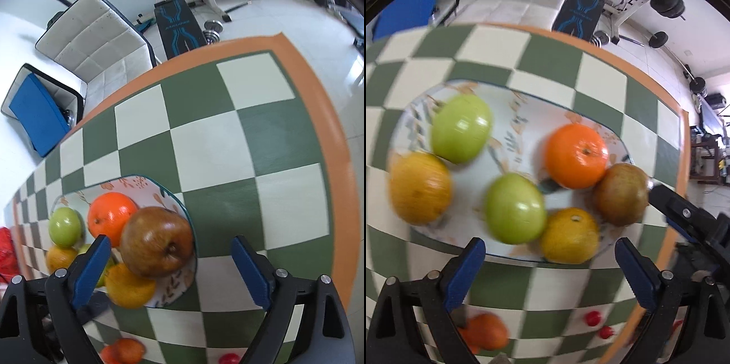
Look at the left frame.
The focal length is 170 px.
How much distance lies between the brown fruit at x=156, y=242 and the plate at x=171, y=285, point to point in centimetres? Round it. 8cm.
ok so the brown fruit at x=156, y=242 and the plate at x=171, y=285, which one is further away from the camera in this shot The plate.
Looking at this photo, is the spot at pixel x=148, y=312 farther from the camera than the spot at pixel x=243, y=233? Reply YES or NO. YES.
Please report the distance between the lens and the spot at pixel x=266, y=236. Report lengths in centimetres. Round it. 15cm.
Give me the range from the camera to the spot at pixel x=259, y=57. Report lengths in centimetres. Round it. 16cm.
How far is it from the spot at pixel x=148, y=312 over to the spot at pixel x=259, y=57 in centimetres? Round it. 38cm.
Of the two, the spot at pixel x=269, y=108 and the spot at pixel x=122, y=127, which is closest to the camera? The spot at pixel x=269, y=108.
